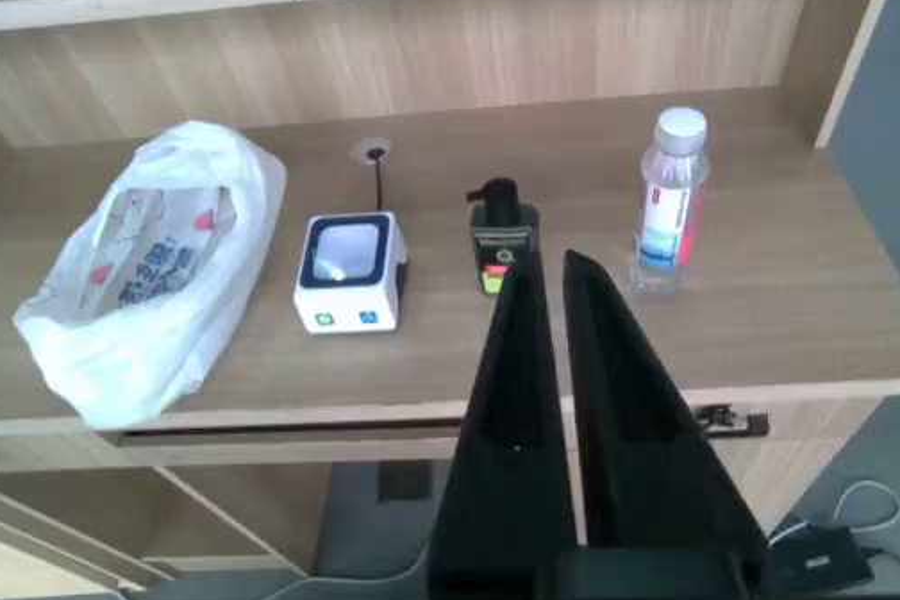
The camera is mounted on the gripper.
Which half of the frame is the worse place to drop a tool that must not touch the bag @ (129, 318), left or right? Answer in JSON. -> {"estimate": "left"}
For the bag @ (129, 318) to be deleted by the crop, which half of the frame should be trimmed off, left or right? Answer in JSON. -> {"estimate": "left"}
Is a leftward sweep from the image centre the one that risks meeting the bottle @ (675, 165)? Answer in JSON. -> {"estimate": "no"}
